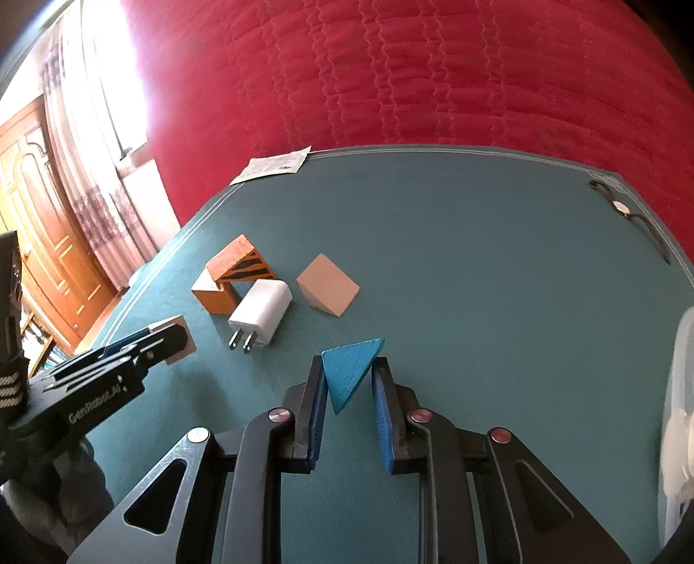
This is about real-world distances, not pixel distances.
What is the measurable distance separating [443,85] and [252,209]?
0.38 metres

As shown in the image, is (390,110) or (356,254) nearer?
(356,254)

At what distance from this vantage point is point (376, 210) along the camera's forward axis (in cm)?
27.6

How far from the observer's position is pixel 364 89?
37.6 cm

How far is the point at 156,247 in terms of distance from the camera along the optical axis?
5.209 feet

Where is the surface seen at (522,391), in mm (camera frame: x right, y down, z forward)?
(99, 55, 121)

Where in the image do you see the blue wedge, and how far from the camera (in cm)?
[349,372], 10.7 cm

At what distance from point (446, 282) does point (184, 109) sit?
0.74 meters

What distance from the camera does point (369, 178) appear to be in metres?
0.34

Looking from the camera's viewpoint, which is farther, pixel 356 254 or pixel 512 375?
pixel 356 254

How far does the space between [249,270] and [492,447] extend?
195 mm

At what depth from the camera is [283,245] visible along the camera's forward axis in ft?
0.86

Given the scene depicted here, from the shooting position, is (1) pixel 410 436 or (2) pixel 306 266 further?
(2) pixel 306 266

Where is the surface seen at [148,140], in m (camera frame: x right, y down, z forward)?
(-0.638, -0.494, 0.567)

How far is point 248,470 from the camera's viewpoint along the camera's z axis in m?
0.05

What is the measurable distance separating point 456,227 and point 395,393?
0.621ft

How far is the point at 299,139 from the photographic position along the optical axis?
1.573 ft

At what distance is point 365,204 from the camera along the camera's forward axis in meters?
0.29
